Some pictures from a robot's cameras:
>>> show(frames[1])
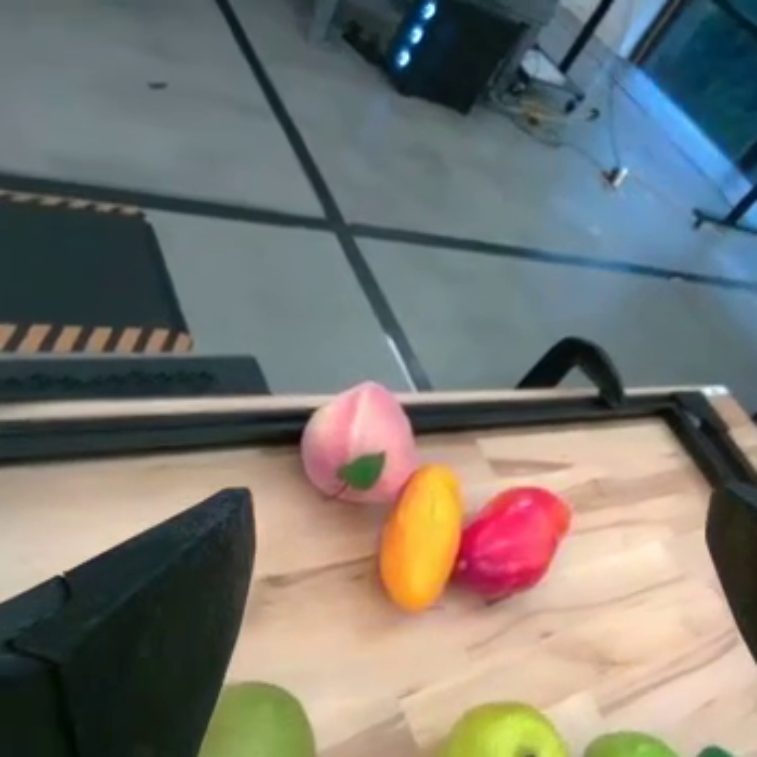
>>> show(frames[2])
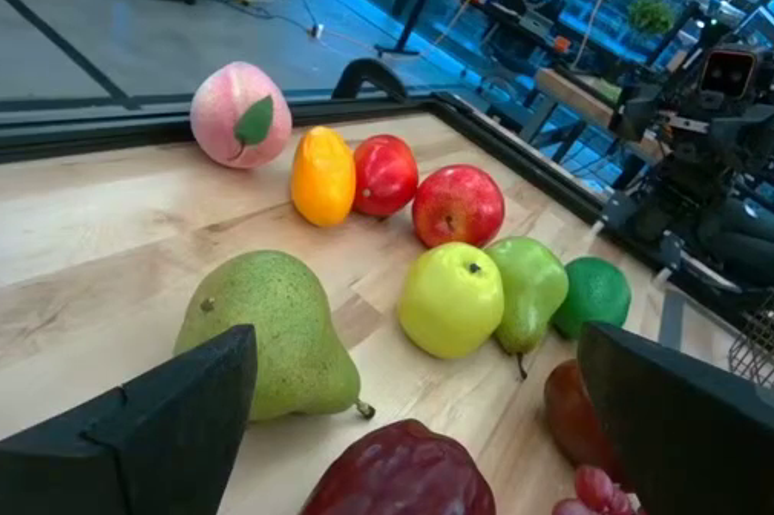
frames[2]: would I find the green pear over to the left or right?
right
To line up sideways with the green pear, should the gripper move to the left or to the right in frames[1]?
right
